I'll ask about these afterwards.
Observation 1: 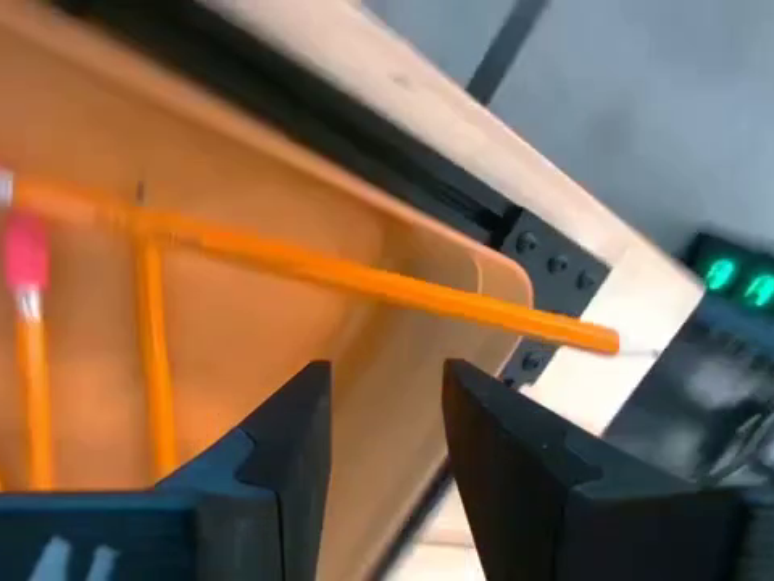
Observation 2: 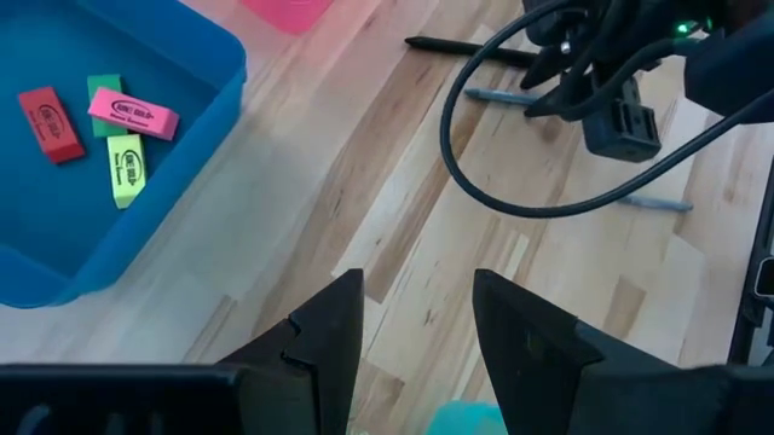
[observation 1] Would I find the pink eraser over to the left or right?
left

